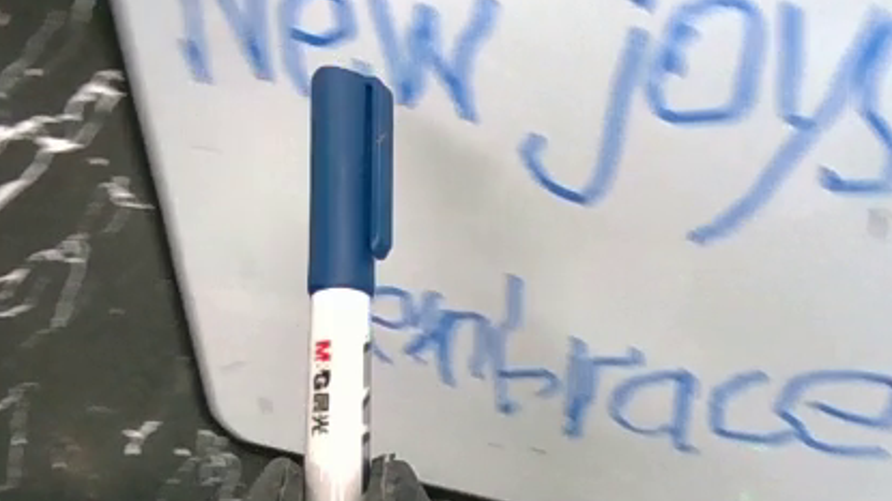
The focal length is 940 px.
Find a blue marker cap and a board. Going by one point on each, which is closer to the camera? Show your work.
Blue marker cap: pixel (349, 97), depth: about 15.3 cm
Board: pixel (837, 302), depth: about 21.8 cm
Compare the depths: 15.3 < 21.8
Closer: blue marker cap
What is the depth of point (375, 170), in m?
0.152
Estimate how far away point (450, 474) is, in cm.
30.6
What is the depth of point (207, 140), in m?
0.251
